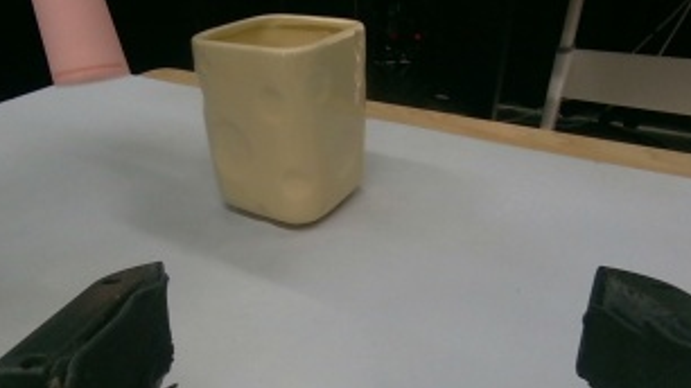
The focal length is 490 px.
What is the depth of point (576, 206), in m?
0.33
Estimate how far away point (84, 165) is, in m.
0.41
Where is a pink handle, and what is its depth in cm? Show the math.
Position in the image: (77, 30)
Endpoints: (43, 43), (113, 26)
Apparent size = √((113 - 43)² + (43 - 26)²) = 72 px
True size ≈ 2.8 cm
Depth = focal length × true size / apparent size = 490 × 2.8 / 72 = 19.1 cm
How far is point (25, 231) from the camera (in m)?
0.33
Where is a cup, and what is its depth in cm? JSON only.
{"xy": [281, 62], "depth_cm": 24.9}
